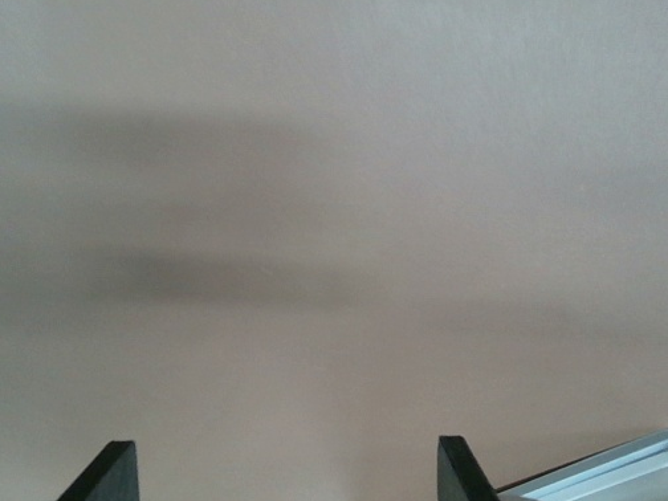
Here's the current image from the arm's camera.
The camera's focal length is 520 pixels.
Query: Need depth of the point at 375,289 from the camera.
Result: 0.362m
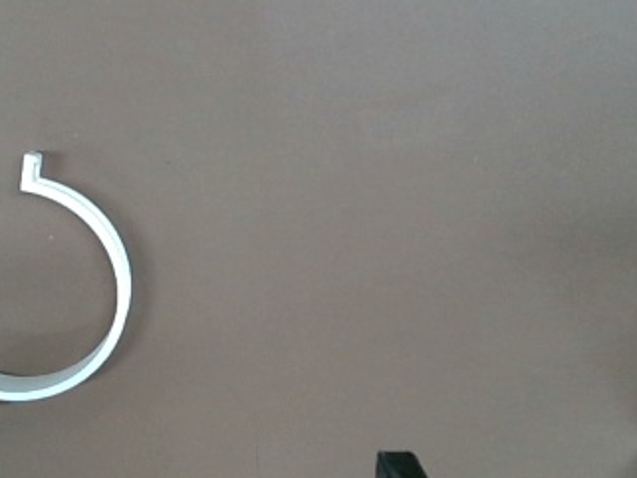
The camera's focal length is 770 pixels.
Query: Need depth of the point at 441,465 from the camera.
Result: 0.611m
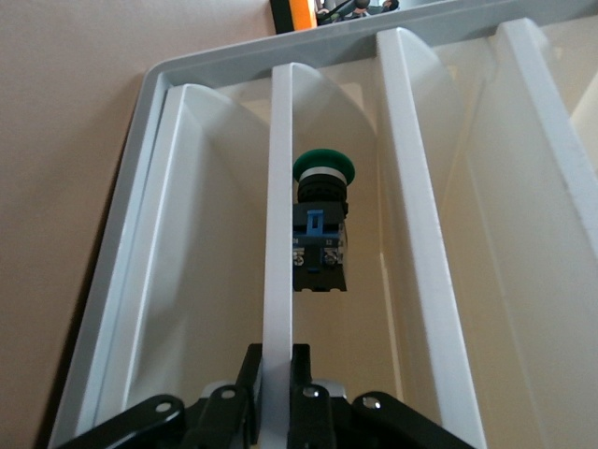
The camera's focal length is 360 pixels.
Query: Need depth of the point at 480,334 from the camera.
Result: 0.287m
